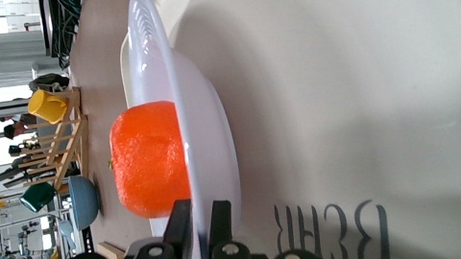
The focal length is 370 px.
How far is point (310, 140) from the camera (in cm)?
17.0
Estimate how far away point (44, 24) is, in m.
1.166
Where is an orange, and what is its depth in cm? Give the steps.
Position in the image: (148, 162)
Opposite edges: (138, 105), (157, 217)
Span in the image = √((157 − 138)² + (217 − 105)²) = 114 px
Physical span ≈ 6.5 cm
Distance = focal length × physical span / span in the image = 370 × 6.5 / 114 = 21.1 cm
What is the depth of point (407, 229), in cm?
12.9
